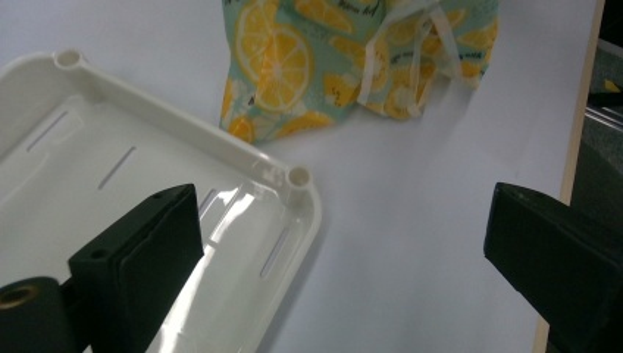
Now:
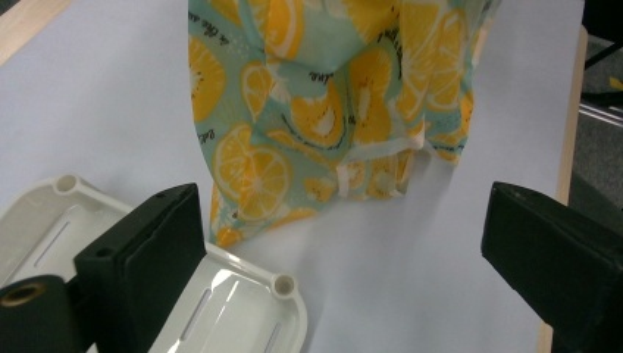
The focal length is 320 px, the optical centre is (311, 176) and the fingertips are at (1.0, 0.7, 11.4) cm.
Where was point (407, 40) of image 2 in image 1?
out of view
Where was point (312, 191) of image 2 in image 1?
[331, 92]
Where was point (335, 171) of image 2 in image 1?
[362, 56]
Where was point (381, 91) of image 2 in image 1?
out of view
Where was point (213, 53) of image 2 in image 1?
out of view
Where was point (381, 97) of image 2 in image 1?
out of view
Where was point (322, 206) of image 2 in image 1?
[339, 114]
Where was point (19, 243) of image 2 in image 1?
[13, 123]
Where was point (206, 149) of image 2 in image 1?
[230, 11]
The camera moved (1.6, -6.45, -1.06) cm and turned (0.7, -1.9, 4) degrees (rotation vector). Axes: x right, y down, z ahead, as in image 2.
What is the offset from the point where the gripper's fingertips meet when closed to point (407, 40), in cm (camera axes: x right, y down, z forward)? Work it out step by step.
Same point in image 1: out of view, so can't triangulate
Depth ≈ 12.8 cm
Right of the camera = (x − centre x) × depth ÷ focal length = (407 − 311) × 12.8 ÷ 320 = 3.8 cm
Down from the camera = (y − centre y) × depth ÷ focal length = (40 − 176) × 12.8 ÷ 320 = -5.4 cm
From the fingertips = (right, down, depth) − fingertips = (3.8, -5.4, 12.8) − (1.0, 0.7, 11.4) = (2.8, -6.1, 1.4) cm
Is that point where the fingertips would close? no
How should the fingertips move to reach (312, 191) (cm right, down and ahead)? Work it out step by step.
Same point in image 1: (331, 92)
Lens distortion: small
Without the rotation = (331, 92) rotated by (-0.7, 1.9, -4) degrees = (336, 94)
Parallax in y = 94 − 191 = -97 px
Pixels from centre = 94 − 176 = -82 px
Depth = (focal length × move down − pixels from centre × move ahead) ÷ parallax = (320 × (-6.45) − (-82) × (-1.06)) ÷ (-97) = (-2064 − 86.92) ÷ (-97) = -2150.92 ÷ (-97) = 22.2 cm
Right of the camera = (x − centre x) × depth ÷ focal length = (312 − 311) × 22.2 ÷ 320 = 0.1 cm
Down from the camera = (y − centre y) × depth ÷ focal length = (191 − 176) × 22.2 ÷ 320 = 1.0 cm
From the fingertips = (right, down, depth) − fingertips = (0.1, 1.0, 22.2) − (1.0, 0.7, 11.4) = (-0.9, 0.3, 10.8) cm
Is that point where the fingertips would close? no
